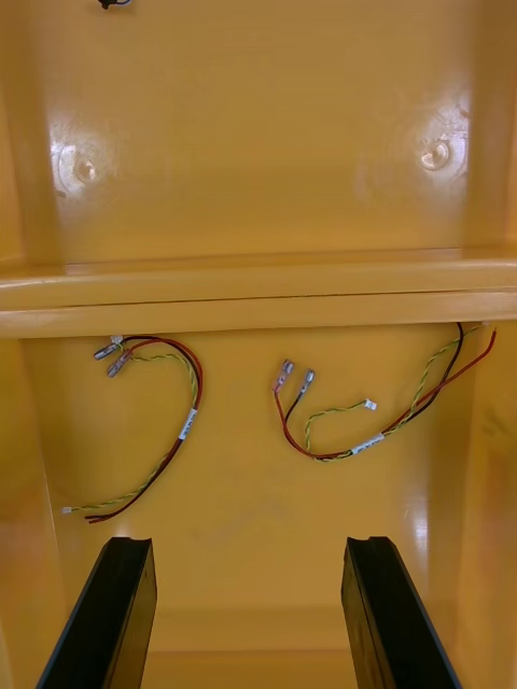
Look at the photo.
<question>What's nearer the camera in this picture, the yellow plastic bin at (x=260, y=301) or point (x=252, y=452)?</question>
<answer>the yellow plastic bin at (x=260, y=301)</answer>
<question>Need depth of point (x=129, y=202) from the camera. Write numbers in words.</question>
<answer>twenty-six centimetres</answer>
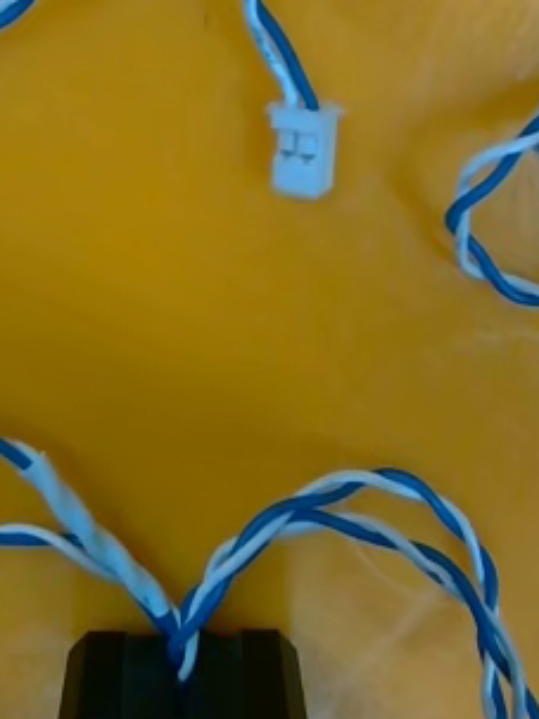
<question>Need depth of point (x=146, y=247) from the camera. Write numbers in words.</question>
<answer>nine centimetres</answer>
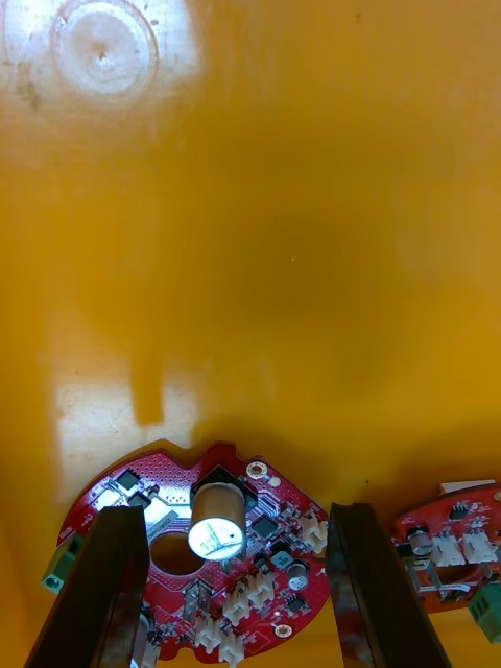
<question>Need depth of the round red circuit board at (x=265, y=516) from the camera. Write numbers in words.</question>
<answer>thirteen centimetres</answer>
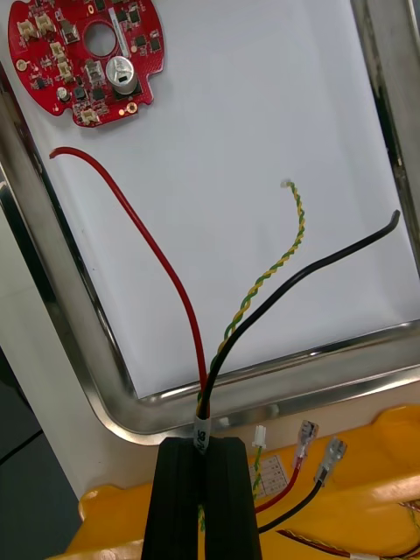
<question>Need depth of point (x=392, y=522) from the camera. Write numbers in words.</question>
<answer>twenty-seven centimetres</answer>
